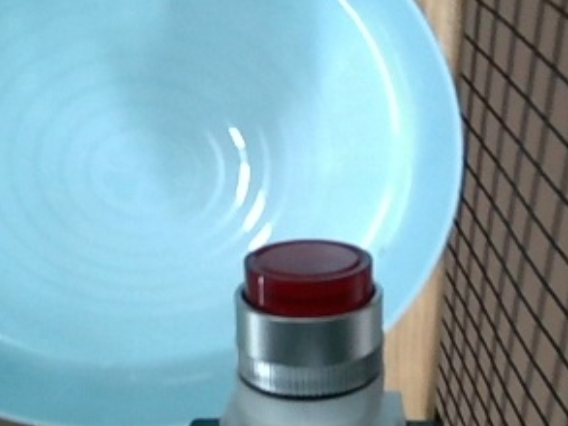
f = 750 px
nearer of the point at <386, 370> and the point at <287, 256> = point at <287, 256>
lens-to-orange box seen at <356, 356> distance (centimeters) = Orange box not found.
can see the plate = YES.
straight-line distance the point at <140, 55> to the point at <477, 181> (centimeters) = 11
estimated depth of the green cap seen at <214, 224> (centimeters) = No green cap in this image.
